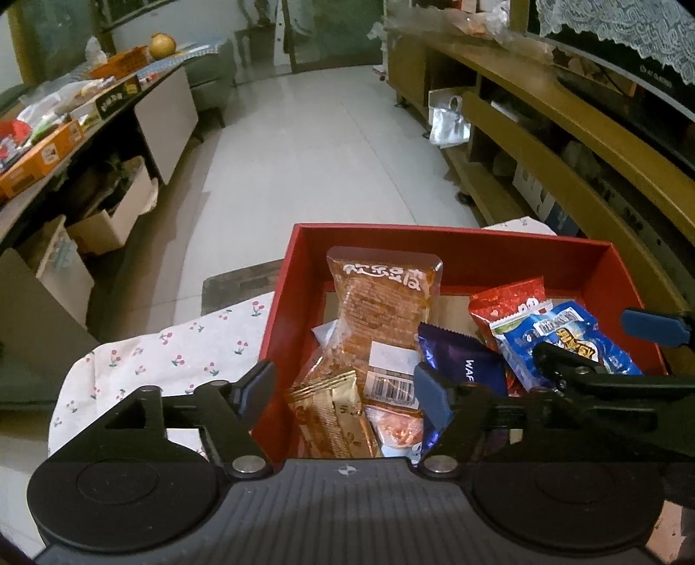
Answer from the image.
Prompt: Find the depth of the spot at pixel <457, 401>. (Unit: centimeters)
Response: 9.3cm

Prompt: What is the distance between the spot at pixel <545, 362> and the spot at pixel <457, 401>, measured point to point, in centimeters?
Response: 8.4cm

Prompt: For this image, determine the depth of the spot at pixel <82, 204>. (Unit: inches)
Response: 21.5in

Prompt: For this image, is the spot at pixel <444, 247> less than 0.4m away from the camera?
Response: Yes

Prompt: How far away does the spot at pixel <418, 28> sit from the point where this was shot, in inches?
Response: 31.3in

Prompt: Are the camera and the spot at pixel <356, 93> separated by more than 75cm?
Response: Yes

